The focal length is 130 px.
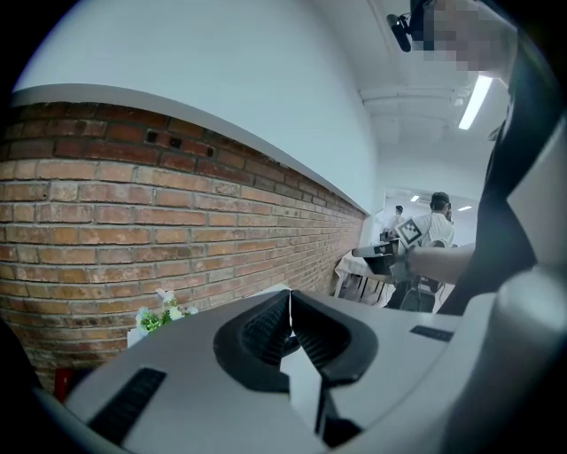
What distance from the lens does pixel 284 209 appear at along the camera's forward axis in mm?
736

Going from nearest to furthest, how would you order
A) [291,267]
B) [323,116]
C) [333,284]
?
[323,116], [291,267], [333,284]

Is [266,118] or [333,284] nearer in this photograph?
[266,118]

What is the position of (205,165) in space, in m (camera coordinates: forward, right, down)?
(0.395, -0.273, -0.209)

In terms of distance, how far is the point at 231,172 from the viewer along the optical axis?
0.47m

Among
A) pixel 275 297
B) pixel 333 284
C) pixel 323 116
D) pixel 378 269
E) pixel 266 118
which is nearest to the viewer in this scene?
pixel 275 297

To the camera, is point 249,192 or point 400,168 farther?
point 400,168

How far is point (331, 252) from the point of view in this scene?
1435 millimetres

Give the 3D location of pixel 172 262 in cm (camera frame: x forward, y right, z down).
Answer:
(36.6, -38.0, 12.3)

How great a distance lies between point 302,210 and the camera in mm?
861

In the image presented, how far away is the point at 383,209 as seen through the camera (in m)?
2.43

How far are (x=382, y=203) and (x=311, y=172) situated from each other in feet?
8.47

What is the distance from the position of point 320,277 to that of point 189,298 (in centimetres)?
121.4

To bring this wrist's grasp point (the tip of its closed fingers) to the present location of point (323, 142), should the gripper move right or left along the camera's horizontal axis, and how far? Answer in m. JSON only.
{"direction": "right", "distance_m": 0.206}

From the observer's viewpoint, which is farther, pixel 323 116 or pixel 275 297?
pixel 323 116

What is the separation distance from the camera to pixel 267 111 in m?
0.37

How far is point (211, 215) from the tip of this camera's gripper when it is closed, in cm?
44.7

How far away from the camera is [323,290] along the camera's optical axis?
1.53 m

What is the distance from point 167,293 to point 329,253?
1.36 m

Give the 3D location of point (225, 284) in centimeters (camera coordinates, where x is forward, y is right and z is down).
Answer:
(53.6, -26.2, 25.4)

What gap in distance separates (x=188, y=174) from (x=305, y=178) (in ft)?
2.13

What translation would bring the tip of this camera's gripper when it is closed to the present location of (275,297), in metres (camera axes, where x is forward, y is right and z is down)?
(-0.014, -0.016, 0.001)

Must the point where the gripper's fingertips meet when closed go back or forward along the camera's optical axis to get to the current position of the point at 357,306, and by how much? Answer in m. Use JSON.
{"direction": "back", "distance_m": 0.036}

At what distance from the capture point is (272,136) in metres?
0.41

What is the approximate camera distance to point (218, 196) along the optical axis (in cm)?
45.6

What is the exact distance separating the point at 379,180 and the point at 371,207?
66.0cm

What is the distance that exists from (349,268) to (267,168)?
1510 mm
